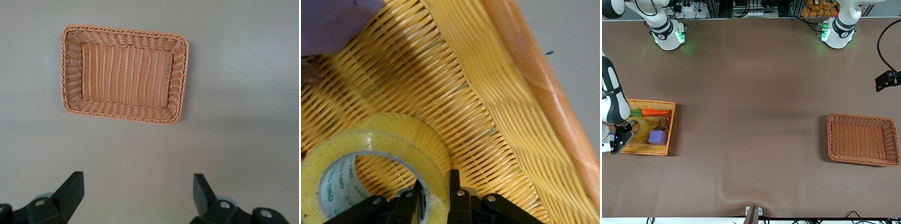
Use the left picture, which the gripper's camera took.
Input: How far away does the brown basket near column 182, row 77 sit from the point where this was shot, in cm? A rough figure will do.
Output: Close to 50 cm.
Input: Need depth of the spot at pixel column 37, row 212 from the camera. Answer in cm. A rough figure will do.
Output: About 10 cm from the camera.
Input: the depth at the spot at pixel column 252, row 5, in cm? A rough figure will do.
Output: I'd estimate 52 cm.
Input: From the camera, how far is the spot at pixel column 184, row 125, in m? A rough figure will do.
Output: Somewhere near 0.59 m.
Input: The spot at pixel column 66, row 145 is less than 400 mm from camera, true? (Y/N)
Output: N.
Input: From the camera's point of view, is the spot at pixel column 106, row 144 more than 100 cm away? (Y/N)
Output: N.
